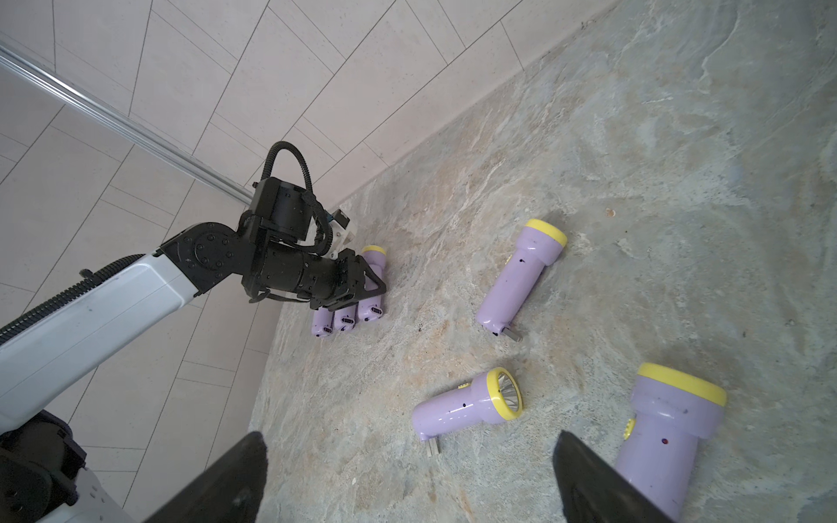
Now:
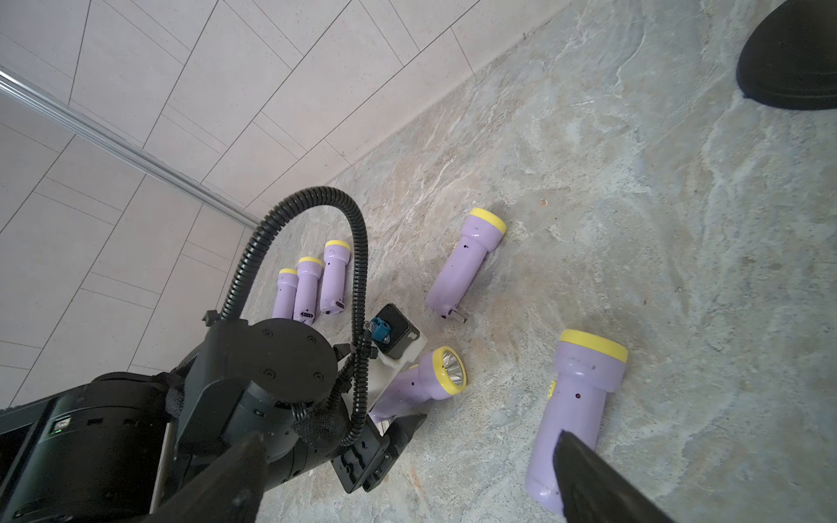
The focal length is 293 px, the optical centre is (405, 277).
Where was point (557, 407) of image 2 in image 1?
[637, 449]
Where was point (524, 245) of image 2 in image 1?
[588, 259]
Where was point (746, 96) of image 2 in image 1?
out of view
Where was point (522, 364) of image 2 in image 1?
[587, 393]
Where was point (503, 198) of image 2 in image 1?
[561, 206]
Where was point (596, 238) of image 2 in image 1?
[677, 256]
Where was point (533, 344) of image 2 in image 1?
[600, 371]
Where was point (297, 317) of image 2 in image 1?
[337, 322]
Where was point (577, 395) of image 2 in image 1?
[663, 440]
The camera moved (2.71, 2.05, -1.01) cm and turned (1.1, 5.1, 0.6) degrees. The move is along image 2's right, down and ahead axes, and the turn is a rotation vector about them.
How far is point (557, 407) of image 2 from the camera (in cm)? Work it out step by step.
Match in image 1: (637, 449)
Lens distortion: small, but non-square pixels can throw off triangulation
Estimated depth: about 22.1 cm
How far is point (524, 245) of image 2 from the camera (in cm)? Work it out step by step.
Match in image 1: (588, 259)
Lens distortion: small
Corrected for the turn = (588, 259) rotated by (-1.1, -5.1, -0.6) degrees = (553, 264)
Parallax in x = 553 - 524 = 29 px
Pixels from centre = 553 - 405 = 148 px
Depth = (focal length * move right - pixels from centre * move ahead) / parallax = (293 * 2.71 - 148 * (-1.01)) / 29 = (794.03 - (-149.48)) / 29 = 943.51 / 29 = 32.5 cm
